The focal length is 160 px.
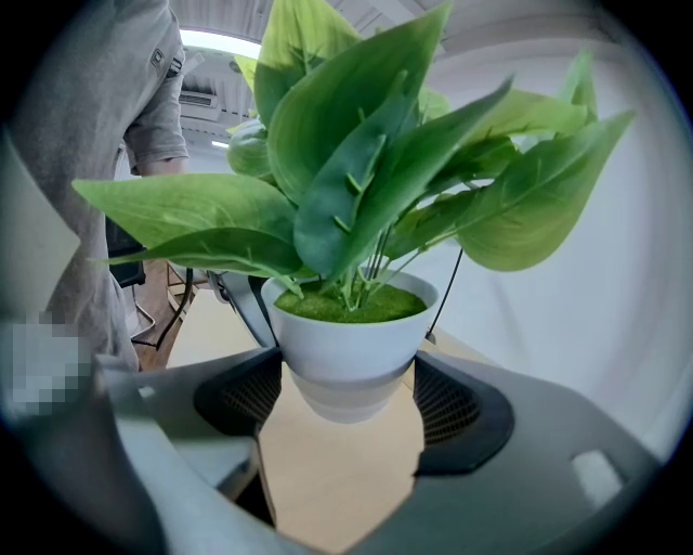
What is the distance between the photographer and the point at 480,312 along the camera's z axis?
58.0cm

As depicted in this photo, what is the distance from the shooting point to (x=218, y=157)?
304.1 cm

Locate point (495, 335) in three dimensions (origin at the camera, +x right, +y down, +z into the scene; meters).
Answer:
(0.603, 0.252, 0.512)

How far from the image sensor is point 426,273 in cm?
84.0

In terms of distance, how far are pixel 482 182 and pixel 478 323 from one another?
658 mm

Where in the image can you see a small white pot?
[349, 335]

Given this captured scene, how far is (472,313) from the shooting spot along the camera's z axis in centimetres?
60.9

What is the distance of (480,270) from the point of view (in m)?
0.606

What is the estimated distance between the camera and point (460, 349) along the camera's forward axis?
0.547 m

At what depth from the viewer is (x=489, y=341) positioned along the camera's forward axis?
0.523 metres

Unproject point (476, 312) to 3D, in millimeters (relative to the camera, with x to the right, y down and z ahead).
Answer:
(559, 168, 593)

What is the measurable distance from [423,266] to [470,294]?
0.952ft

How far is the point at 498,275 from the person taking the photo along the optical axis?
0.537 m

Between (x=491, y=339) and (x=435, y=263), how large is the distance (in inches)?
17.50
